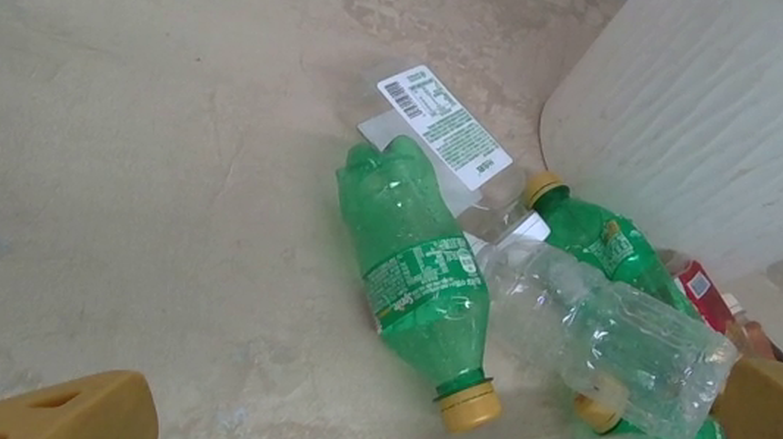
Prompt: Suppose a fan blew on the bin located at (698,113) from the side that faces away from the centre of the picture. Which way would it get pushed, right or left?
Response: left

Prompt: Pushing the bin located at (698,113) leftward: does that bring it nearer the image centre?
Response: yes

